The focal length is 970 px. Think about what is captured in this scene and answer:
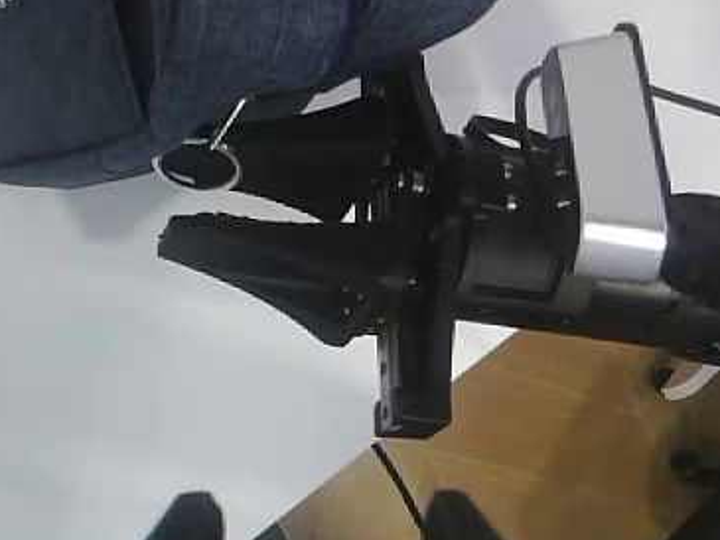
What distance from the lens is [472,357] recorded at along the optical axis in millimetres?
491

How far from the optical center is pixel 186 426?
0.40 m

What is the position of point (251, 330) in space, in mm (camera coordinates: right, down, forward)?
(-47, 26, 420)

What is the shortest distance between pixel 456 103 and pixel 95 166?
0.24m

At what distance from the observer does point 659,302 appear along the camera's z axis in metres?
0.30

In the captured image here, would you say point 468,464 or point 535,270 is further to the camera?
point 468,464

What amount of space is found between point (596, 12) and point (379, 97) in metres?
0.29

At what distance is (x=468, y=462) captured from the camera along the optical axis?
1.48 metres

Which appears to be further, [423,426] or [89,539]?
[89,539]

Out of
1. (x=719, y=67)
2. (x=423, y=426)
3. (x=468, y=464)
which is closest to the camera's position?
(x=423, y=426)

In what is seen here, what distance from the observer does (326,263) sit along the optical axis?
0.877 ft

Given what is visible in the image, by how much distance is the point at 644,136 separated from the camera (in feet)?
0.94

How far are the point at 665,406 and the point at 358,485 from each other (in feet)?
2.18

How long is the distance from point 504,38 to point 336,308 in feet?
0.92

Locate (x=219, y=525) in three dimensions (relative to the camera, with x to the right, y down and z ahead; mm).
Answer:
(-16, 29, 109)

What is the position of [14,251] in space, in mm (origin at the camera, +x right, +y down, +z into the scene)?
(-131, -7, 363)

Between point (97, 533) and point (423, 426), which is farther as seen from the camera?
point (97, 533)

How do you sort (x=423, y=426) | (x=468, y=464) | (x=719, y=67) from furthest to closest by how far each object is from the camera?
1. (x=468, y=464)
2. (x=719, y=67)
3. (x=423, y=426)

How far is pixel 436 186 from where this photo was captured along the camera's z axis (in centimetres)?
28.0

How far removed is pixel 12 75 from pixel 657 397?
1.57 metres

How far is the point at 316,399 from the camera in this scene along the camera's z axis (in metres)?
0.44

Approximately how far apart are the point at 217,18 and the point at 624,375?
1540mm

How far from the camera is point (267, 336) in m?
0.42
